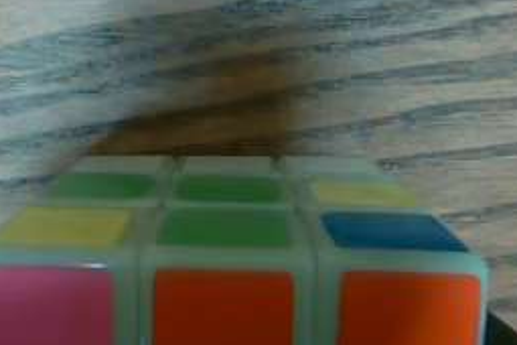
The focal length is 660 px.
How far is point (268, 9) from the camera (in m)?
0.122
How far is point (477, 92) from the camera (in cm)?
12.3
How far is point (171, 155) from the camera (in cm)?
12.4
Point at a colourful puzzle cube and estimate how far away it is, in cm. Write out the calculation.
Location: (404, 285)
Endpoints: (317, 317), (483, 317)
Size in the image = 483 − 317 = 166 px
Actual size ≈ 1.8 cm
Depth = focal length × actual size / size in the image = 660 × 1.8 / 166 = 7.2 cm
